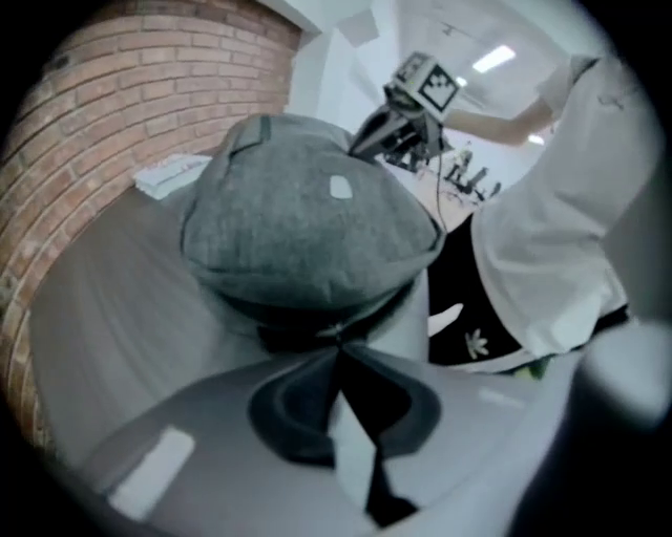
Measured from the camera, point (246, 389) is 46 mm away.
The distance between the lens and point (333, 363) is 97 mm.
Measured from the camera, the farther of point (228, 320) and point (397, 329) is point (397, 329).
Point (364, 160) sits 213 mm from the camera.
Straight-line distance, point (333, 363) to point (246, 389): 62 mm.
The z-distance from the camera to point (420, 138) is 185 mm.
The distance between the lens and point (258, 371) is 61 mm.
